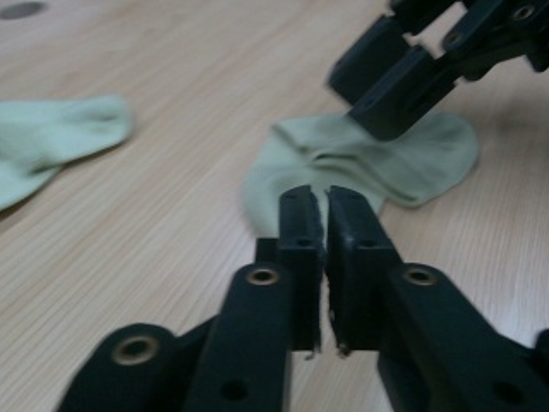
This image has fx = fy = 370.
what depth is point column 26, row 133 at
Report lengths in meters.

0.230 meters

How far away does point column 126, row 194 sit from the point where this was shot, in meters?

0.205 meters

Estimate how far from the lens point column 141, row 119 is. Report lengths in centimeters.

25.3 centimeters

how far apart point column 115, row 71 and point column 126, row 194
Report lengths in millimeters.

148 millimeters

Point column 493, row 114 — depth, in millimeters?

236 millimeters

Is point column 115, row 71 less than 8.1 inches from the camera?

no

